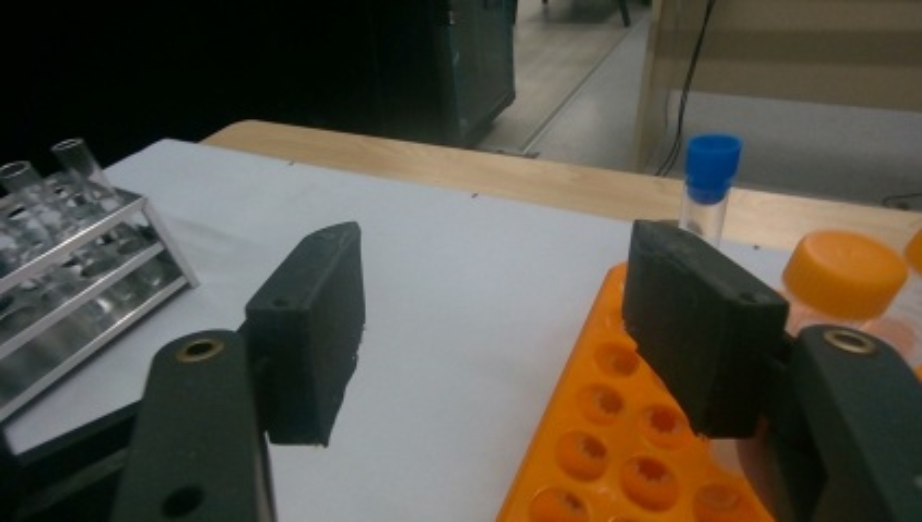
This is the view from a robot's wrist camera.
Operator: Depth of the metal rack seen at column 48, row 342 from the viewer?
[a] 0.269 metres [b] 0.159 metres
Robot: [a]
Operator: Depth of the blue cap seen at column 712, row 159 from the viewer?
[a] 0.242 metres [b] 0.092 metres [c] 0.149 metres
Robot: [c]
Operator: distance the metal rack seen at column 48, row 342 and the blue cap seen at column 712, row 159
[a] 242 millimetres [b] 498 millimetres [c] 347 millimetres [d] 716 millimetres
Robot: [c]
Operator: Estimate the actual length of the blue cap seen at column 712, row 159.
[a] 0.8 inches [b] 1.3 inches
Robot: [a]
